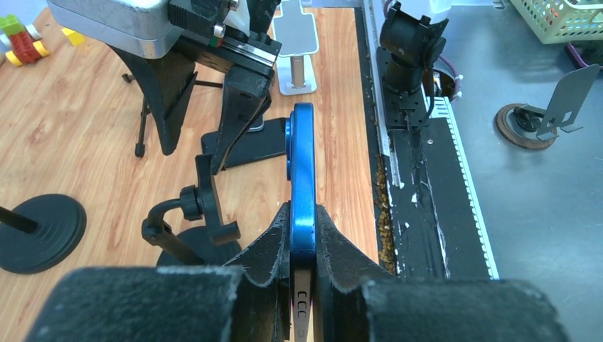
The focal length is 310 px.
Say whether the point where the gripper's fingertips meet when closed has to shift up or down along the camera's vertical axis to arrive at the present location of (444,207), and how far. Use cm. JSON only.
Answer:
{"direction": "down", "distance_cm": 3.1}

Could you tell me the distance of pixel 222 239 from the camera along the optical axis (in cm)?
24.6

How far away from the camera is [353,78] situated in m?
0.57

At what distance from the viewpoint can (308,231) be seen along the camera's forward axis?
0.09 meters

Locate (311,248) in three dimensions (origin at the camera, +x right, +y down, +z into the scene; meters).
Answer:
(0.001, 0.022, 0.090)

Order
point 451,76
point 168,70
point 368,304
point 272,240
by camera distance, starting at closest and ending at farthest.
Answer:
point 368,304 < point 272,240 < point 168,70 < point 451,76

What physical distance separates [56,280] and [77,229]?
0.221 feet

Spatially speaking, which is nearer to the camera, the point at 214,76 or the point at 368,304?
the point at 368,304

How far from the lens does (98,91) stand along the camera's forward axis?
561 millimetres

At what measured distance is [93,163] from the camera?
0.48m

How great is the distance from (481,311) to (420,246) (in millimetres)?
414

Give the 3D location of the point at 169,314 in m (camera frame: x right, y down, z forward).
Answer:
(-0.014, 0.015, 0.032)

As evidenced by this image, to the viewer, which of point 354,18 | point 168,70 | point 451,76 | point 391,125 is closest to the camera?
point 168,70

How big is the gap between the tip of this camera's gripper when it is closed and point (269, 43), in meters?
0.09

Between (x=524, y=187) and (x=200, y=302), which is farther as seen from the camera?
(x=524, y=187)

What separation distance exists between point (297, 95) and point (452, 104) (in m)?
0.27

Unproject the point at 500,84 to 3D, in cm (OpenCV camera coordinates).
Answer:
(35.7, -16.5, 56.2)

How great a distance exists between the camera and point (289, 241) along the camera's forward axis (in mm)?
95

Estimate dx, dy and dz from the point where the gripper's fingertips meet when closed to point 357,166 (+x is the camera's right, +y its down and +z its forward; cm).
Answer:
(7.9, -2.9, 32.8)

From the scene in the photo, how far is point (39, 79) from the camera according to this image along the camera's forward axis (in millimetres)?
579

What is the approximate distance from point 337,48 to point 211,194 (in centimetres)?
47.9

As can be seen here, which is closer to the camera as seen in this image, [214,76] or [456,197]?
[456,197]

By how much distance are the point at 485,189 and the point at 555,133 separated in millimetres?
156

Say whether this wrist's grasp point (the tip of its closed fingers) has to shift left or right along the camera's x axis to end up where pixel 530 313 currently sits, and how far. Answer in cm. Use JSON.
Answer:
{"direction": "right", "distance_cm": 2.5}

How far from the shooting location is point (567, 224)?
0.43 m

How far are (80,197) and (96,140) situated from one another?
10.5 centimetres

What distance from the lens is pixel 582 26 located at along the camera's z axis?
572 millimetres
